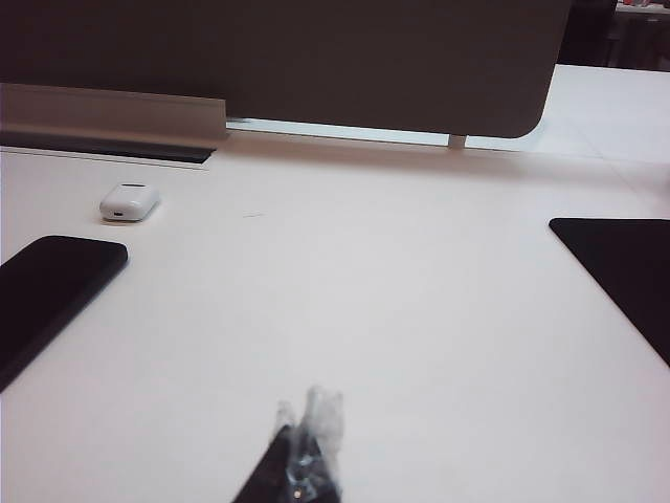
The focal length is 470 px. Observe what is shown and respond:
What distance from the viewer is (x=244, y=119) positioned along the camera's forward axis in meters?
0.725

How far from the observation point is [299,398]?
11.12 inches

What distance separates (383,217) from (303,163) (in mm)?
165

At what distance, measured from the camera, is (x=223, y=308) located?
35.0 cm

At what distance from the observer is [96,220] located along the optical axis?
1.493 feet

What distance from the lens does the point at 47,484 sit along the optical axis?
9.06 inches

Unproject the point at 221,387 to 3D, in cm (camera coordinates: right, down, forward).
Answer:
(-7.2, 8.3, 28.8)

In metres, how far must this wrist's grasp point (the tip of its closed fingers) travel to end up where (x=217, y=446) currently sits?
0.180

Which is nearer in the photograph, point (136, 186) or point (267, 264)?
point (267, 264)

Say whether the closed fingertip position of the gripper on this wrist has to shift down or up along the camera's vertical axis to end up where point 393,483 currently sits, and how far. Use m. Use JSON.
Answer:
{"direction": "down", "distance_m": 0.080}

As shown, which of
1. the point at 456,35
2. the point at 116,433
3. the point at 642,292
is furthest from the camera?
the point at 456,35

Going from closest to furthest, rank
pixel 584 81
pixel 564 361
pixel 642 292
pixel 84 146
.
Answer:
pixel 564 361 → pixel 642 292 → pixel 84 146 → pixel 584 81

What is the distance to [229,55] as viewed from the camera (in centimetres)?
63.4

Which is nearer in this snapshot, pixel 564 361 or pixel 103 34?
pixel 564 361

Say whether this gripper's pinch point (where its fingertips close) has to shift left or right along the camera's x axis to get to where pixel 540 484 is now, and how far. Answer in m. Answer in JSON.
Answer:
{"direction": "right", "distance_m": 0.111}

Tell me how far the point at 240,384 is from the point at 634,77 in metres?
1.308

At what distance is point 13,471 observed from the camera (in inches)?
9.24

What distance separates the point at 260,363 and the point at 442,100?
0.463 metres

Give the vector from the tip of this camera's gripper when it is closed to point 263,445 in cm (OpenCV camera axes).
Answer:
(-3.3, 6.8, 16.0)

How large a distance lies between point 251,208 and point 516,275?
10.40 inches

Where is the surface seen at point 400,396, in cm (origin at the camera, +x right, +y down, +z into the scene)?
(3.6, 8.8, 28.8)

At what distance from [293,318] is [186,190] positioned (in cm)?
25.0

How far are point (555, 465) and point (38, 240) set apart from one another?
0.410m

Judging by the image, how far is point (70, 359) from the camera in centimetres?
30.0

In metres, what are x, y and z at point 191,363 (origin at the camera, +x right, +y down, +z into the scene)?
(-0.095, 0.072, 0.303)

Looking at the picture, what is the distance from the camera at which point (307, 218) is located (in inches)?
18.74
